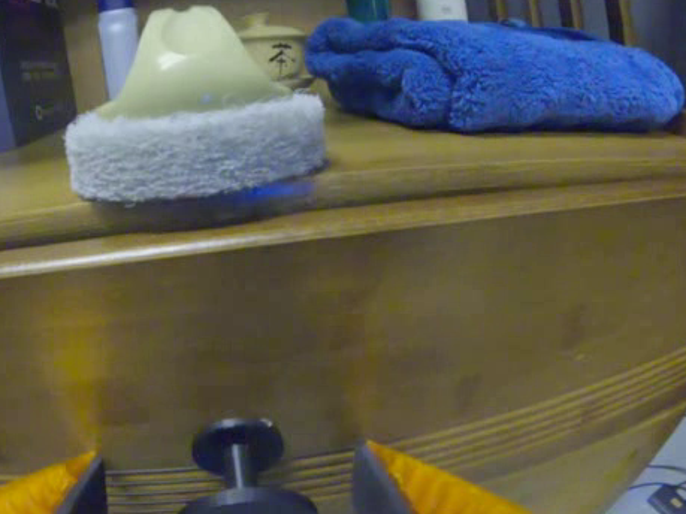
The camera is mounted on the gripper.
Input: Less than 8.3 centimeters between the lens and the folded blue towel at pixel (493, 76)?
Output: Nope
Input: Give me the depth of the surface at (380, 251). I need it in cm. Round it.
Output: 12 centimeters or so.
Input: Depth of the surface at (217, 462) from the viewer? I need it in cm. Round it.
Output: 13 centimeters.
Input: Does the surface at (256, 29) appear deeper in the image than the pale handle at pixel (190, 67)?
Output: Yep
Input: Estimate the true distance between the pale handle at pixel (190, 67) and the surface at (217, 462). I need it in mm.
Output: Roughly 127 millimeters in a straight line.
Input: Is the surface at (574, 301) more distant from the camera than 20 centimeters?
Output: Nope
